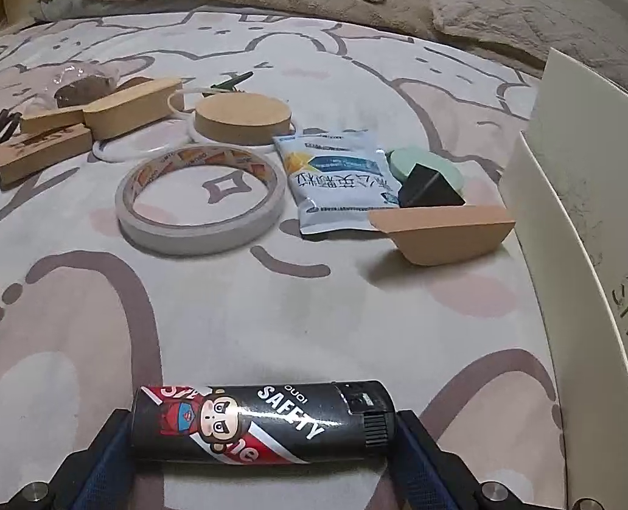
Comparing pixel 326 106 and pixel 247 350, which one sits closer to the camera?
pixel 247 350

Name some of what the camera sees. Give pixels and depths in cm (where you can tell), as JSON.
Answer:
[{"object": "sachet", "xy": [338, 180], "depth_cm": 20.2}, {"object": "tape roll", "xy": [199, 198], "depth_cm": 19.1}, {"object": "black lighter", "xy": [262, 422], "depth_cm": 9.7}, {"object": "round wooden disc", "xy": [244, 118], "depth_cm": 23.0}, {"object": "cream shoe box", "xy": [627, 262]}]

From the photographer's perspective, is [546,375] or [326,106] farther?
[326,106]

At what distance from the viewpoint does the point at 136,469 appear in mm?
92

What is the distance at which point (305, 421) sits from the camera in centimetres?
9.9

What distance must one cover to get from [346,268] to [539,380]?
0.101 meters

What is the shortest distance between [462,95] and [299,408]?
41.6 centimetres

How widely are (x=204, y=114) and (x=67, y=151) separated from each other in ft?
0.336

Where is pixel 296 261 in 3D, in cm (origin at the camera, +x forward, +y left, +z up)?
(16.5, 0.8, -0.3)

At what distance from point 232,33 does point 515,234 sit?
48.4 centimetres

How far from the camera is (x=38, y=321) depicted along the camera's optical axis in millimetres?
124

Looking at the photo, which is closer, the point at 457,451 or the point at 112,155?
the point at 457,451

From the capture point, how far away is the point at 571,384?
128 mm

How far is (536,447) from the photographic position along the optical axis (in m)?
0.114

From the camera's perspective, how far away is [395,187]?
211 mm

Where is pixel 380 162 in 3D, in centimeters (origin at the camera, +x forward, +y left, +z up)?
(22.6, -4.1, 5.7)

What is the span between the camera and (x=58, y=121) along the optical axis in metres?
0.223

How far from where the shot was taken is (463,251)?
7.01 inches
